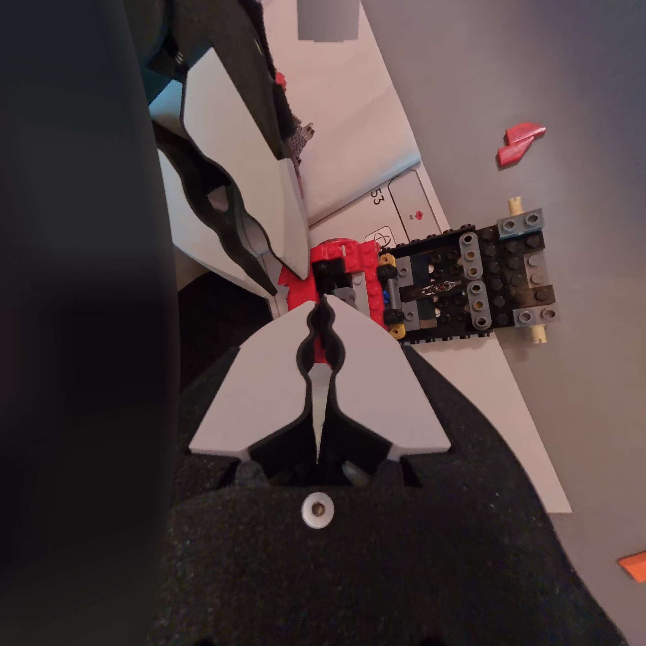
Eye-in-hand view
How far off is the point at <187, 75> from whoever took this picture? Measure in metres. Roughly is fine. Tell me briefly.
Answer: The point at <187, 75> sits about 0.10 metres away.
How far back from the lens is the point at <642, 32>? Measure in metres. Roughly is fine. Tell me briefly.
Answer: The camera is 0.11 metres from the point at <642, 32>.
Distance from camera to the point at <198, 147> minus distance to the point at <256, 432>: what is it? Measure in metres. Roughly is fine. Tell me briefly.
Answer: About 0.04 metres further away.
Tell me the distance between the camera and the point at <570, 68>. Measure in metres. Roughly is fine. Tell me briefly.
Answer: I'd say 0.12 metres.
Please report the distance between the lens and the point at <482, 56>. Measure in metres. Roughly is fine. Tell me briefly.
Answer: Approximately 0.14 metres.
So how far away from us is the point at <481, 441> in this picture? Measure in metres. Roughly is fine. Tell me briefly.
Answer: 0.07 metres or so.
